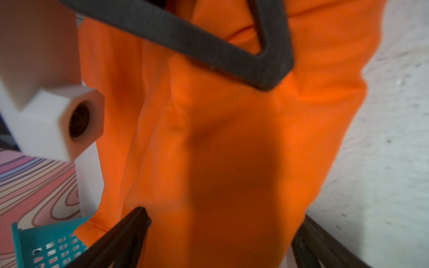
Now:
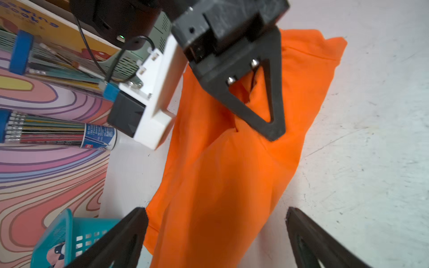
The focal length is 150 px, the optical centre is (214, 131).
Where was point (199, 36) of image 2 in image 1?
moved
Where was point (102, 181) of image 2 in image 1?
[74, 176]
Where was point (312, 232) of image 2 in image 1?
on the gripper
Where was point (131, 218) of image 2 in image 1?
on the gripper
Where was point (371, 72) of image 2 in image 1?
out of view
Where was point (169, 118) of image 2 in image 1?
moved
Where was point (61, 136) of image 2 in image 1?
out of view
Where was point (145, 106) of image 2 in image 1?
moved
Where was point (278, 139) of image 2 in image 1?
moved
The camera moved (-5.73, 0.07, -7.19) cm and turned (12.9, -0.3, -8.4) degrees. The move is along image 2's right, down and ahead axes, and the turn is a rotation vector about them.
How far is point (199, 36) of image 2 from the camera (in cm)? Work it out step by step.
Match in image 1: it moved, so can't triangulate
Estimated depth ≈ 8.6 cm
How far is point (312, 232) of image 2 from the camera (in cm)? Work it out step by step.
Match in image 1: it moves with the camera, so can't triangulate
Estimated depth ≈ 7.2 cm
